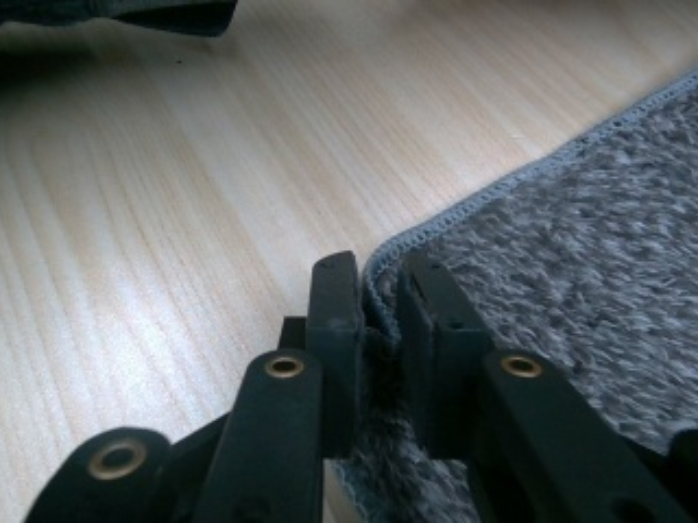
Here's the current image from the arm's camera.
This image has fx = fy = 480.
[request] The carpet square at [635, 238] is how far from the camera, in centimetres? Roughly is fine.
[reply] around 13 cm
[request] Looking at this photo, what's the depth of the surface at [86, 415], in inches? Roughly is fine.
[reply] around 4 in
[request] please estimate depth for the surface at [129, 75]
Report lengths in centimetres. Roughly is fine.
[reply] around 14 cm
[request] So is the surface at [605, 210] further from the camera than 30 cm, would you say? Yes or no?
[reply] no
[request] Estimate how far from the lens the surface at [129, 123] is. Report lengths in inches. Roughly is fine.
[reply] around 5 in
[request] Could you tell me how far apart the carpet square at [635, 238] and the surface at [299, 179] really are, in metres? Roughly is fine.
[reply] around 0.09 m
